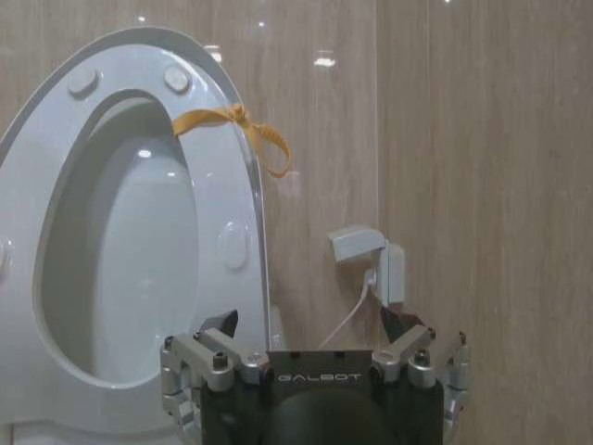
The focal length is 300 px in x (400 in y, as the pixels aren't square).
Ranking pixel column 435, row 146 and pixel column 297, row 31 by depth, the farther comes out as pixel column 297, row 31.
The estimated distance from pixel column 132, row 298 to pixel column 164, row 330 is 5.9 centimeters.
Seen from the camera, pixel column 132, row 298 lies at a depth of 43.4 centimeters.
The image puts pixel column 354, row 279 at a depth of 70.1 centimeters.
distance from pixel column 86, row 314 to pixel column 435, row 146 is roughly 55.8 centimeters
